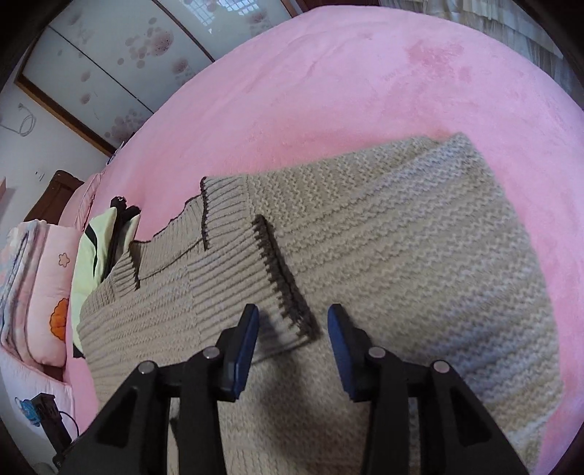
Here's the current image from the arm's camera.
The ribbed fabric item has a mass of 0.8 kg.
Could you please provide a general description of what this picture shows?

A greyish-beige ribbed piece of fabric with a dark strip lies partly folded on a pink surface, with black gripper fingers in the foreground and assorted items to the left.

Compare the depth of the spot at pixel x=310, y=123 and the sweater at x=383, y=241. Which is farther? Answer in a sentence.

Between the spot at pixel x=310, y=123 and the sweater at x=383, y=241, the greater distance from the camera belongs to the spot at pixel x=310, y=123.

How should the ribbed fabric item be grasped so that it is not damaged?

Pinch a fold gently, without pulling.

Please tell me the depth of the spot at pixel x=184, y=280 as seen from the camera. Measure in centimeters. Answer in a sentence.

The spot at pixel x=184, y=280 lies at roughly 17.9 cm from the camera.

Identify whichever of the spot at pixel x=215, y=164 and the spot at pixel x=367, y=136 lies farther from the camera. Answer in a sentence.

Between the spot at pixel x=215, y=164 and the spot at pixel x=367, y=136, the one lying at greater depth is the spot at pixel x=215, y=164.

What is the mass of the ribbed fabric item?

0.8 kg

